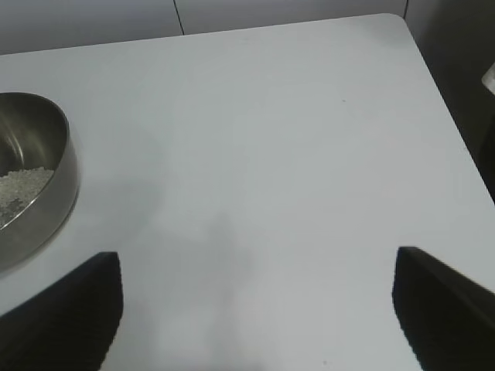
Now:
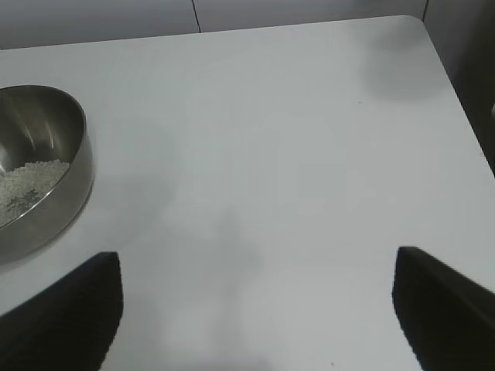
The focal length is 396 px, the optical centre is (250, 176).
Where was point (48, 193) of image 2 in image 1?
[32, 201]
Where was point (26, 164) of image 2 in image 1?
[9, 173]
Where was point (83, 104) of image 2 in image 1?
[67, 110]
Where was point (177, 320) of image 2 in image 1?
[169, 325]
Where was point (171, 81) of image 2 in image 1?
[156, 84]
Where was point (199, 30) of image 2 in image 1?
[183, 32]
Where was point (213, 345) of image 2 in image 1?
[207, 350]
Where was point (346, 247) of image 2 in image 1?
[337, 245]
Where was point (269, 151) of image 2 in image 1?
[257, 151]
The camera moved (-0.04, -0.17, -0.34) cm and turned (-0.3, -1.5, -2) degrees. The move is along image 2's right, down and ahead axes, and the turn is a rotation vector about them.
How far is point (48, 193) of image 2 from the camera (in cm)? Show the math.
Same point in image 1: (32, 201)
Lens distortion: small
Corrected for the turn = (32, 201) rotated by (0.3, 1.5, 2) degrees = (45, 191)
Parallax in x = 45 − 48 = -3 px, too small to triangulate
Depth by eye ≈ 33.8 cm
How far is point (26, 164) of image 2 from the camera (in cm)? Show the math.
Same point in image 1: (9, 173)
Lens distortion: small
Corrected for the turn = (9, 173) rotated by (0.3, 1.5, 2) degrees = (23, 163)
Parallax in x = 23 − 26 = -3 px, too small to triangulate
Depth by eye ≈ 45.1 cm
